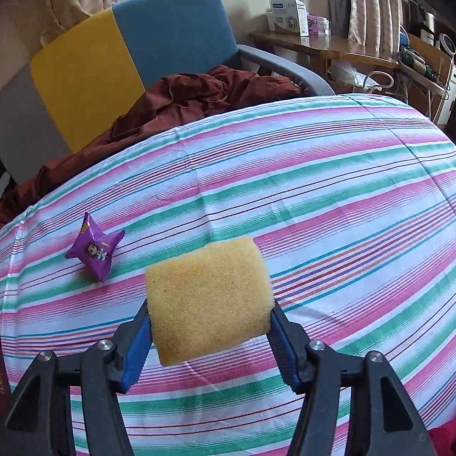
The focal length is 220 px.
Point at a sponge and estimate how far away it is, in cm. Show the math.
Location: (209, 298)
Edges: (150, 316), (269, 281)
Apparent size = √((269 - 150)² + (316 - 281)²) = 124 px
True size ≈ 6.2 cm
Distance = focal length × true size / apparent size = 220 × 6.2 / 124 = 11.0 cm
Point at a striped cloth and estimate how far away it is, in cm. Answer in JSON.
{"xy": [369, 219], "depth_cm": 17.2}
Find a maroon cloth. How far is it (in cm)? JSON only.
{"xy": [180, 99], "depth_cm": 39.8}
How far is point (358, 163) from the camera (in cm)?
20.4
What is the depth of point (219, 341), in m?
0.097
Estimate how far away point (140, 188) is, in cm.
25.3
